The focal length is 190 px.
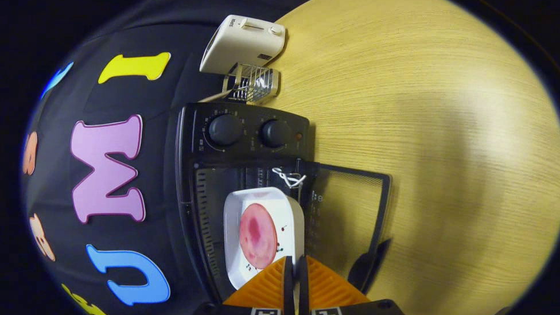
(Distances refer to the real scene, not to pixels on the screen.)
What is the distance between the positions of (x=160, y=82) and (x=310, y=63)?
22.88 inches

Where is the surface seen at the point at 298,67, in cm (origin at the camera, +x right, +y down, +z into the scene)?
(3.4, -22.4, 35.4)

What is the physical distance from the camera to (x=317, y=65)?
313 mm

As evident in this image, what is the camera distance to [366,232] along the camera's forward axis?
198mm

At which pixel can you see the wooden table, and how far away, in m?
(443, 141), 0.138 m

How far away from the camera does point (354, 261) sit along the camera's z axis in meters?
0.200

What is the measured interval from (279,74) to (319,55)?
120 mm

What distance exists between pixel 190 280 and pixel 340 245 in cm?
66.7

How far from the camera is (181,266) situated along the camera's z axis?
19.76 inches

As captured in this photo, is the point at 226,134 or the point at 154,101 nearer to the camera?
the point at 226,134

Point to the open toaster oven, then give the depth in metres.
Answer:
(245, 159), 0.219 metres

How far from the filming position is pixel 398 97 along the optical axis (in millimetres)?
187

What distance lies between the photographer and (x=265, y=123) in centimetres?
23.6

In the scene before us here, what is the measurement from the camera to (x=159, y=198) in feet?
1.706

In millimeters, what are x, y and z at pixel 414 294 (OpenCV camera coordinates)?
(162, 187, 113)

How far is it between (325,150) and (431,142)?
0.517 feet

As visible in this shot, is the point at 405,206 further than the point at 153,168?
No

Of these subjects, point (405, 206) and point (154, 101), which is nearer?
point (405, 206)

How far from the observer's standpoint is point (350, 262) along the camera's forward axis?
0.672 ft
